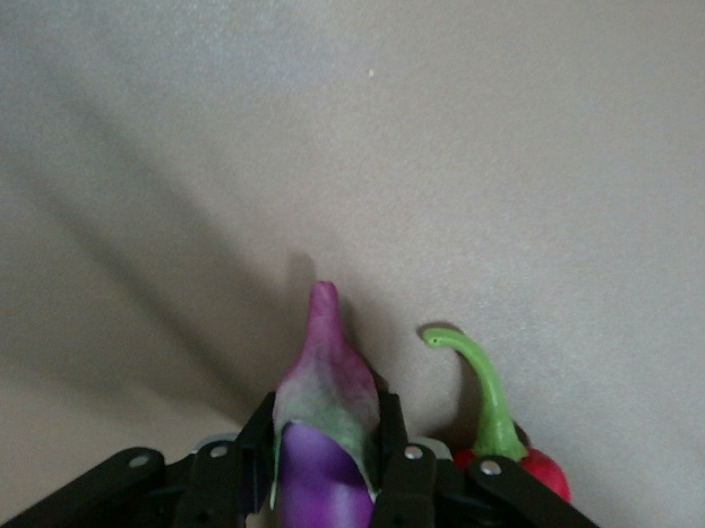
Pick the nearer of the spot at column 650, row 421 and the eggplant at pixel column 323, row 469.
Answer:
eggplant at pixel column 323, row 469
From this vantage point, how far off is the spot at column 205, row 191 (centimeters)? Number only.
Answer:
14
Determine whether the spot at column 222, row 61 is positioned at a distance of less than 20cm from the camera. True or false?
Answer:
True
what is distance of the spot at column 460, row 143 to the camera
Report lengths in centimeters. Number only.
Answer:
14
